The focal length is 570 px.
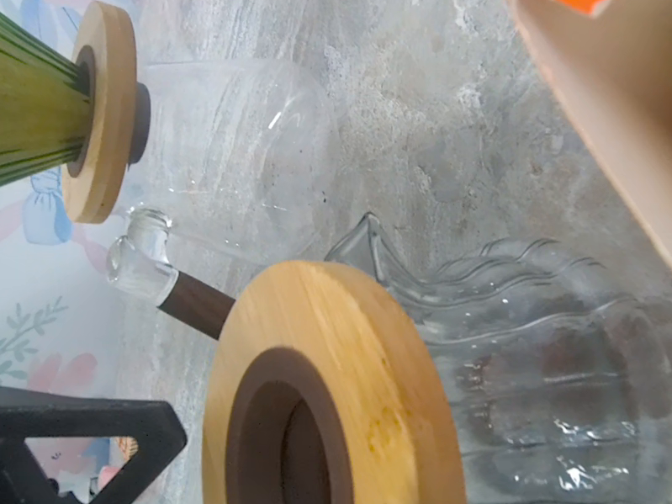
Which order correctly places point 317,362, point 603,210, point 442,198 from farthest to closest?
point 442,198 → point 603,210 → point 317,362

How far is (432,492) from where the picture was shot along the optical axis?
0.10 meters

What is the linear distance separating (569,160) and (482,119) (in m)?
0.05

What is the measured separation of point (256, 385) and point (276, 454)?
2.0cm

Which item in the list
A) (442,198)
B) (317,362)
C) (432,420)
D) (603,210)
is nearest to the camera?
(432,420)

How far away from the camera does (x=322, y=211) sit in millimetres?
339

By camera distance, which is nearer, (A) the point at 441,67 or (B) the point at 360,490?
(B) the point at 360,490

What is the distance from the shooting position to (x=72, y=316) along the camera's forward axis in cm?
74.2

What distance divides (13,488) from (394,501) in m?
0.15

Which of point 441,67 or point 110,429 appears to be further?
point 441,67

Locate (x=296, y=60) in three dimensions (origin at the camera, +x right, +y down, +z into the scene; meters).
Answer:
(-0.023, -0.117, 0.377)

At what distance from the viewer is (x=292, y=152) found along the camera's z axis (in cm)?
37.4

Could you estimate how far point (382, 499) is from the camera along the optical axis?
0.11 meters

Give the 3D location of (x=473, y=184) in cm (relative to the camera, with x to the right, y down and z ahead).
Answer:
(6.0, -2.7, 23.7)

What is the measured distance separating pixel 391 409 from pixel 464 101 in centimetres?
17.3

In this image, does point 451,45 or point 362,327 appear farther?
point 451,45

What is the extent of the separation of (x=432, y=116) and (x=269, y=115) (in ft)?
0.57

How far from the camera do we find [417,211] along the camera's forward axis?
0.27m

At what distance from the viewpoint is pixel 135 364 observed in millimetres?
625

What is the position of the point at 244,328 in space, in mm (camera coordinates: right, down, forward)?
(-23, 19, 159)

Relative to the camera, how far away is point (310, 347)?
130mm

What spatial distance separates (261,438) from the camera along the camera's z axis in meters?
0.16

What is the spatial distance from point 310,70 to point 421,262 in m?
0.16
